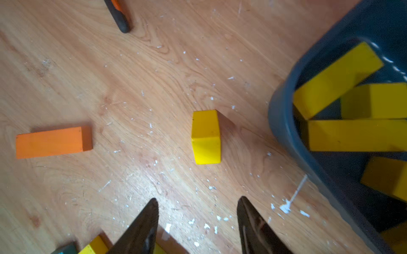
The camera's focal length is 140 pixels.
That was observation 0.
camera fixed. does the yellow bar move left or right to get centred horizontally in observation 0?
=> left
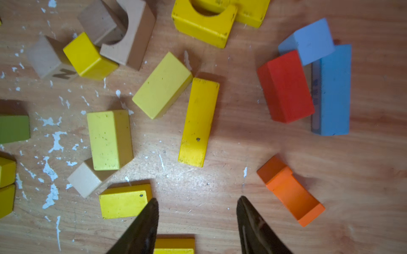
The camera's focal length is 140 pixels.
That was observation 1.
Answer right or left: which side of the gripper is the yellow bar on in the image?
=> left
